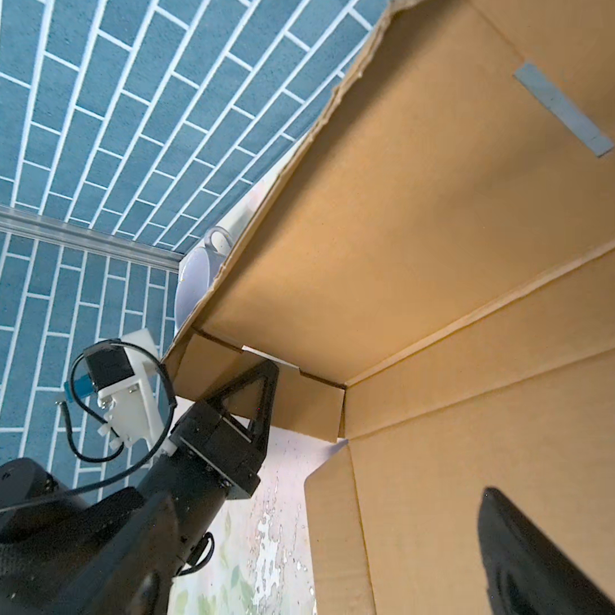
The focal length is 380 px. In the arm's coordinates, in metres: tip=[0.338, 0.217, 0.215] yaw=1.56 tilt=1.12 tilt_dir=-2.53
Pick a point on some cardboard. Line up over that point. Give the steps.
Cardboard: at (531, 406)
Going straight down, the gripper lands at: (582, 473)
Offset right in the picture ≈ -0.020 m
Offset up in the picture ≈ 0.033 m
Picture right, in the arm's axes = (cos(yaw), sin(yaw)) = (cos(1.56), sin(1.56)) = (0.011, 1.000)
Picture up, in the arm's axes = (-sin(yaw), cos(yaw)) = (-1.000, 0.011)
Move = offset right × picture right + offset up × picture up = -0.020 × (0.011, 1.000) + 0.033 × (-1.000, 0.011) = (-0.033, -0.020) m
Goal = tip + move = (0.338, 0.217) + (-0.033, -0.020) = (0.305, 0.197) m
Distance to move = √((-0.033)² + (-0.020)²) = 0.039 m
Already lined up (within 0.02 m)? 0.039 ≥ 0.02, so no
